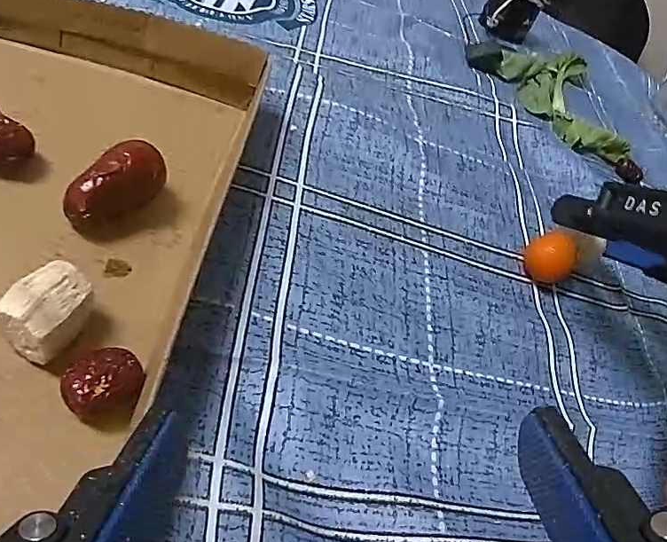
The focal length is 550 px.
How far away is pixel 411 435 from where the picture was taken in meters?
0.209

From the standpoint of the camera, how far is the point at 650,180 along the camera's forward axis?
442 mm

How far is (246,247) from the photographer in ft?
0.787

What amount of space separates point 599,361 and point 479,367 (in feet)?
0.270

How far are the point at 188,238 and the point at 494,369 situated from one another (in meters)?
0.151

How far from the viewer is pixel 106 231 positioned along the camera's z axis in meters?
0.216

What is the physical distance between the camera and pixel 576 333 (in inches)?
10.91

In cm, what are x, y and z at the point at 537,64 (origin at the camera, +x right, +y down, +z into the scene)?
(19.6, -20.1, 47.6)

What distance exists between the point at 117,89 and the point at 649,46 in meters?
1.697

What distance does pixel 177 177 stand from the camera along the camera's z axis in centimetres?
24.9

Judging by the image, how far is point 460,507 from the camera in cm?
19.1

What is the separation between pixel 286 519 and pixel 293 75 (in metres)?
0.269

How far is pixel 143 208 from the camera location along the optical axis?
0.230m

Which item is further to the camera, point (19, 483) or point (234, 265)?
point (234, 265)

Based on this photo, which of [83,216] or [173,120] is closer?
[83,216]

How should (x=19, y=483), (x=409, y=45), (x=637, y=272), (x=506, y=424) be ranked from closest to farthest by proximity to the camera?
1. (x=19, y=483)
2. (x=506, y=424)
3. (x=637, y=272)
4. (x=409, y=45)

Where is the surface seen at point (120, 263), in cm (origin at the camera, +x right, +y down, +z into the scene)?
(-8.6, -0.3, 20.9)

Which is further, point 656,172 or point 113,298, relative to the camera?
point 656,172

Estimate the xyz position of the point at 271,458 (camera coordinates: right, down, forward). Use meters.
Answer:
(-0.022, 0.067, 0.186)

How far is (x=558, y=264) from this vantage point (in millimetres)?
282

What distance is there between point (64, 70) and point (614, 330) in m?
0.353

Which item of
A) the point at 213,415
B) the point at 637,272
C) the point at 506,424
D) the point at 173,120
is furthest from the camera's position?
the point at 637,272

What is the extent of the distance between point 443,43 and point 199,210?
0.326 m
